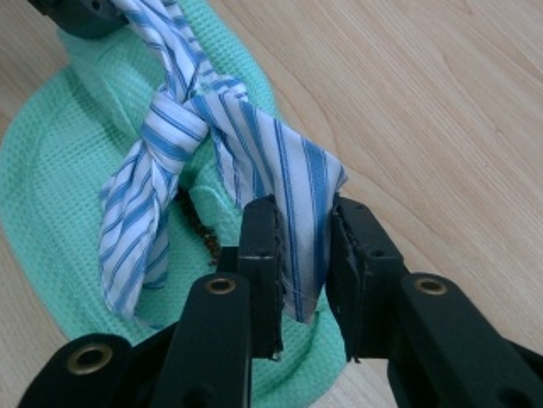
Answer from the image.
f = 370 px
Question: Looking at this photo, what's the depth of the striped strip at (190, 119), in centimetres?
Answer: 9.9

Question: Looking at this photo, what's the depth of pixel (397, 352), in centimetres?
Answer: 6.9

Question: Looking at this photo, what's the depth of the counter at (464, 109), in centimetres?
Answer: 21.2

